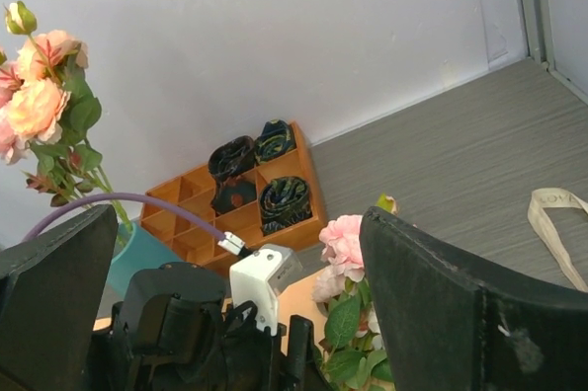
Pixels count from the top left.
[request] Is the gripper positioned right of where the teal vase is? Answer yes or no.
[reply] yes
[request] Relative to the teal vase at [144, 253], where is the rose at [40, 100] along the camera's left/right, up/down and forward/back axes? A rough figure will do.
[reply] 85 mm to the left, 166 mm up, 80 mm back
